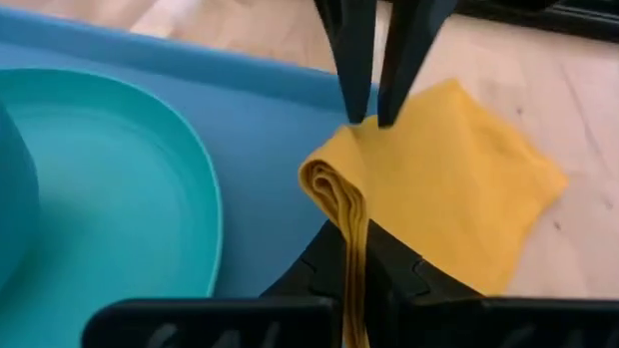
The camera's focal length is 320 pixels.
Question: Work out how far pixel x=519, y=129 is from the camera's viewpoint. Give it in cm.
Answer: 26.5 cm

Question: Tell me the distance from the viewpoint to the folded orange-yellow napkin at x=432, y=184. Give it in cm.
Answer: 20.3 cm

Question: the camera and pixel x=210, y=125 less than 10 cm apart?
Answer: no

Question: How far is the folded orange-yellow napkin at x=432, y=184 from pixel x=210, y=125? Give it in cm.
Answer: 16.3 cm

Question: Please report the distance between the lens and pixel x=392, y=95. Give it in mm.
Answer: 133 mm

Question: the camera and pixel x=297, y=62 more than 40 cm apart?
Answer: no

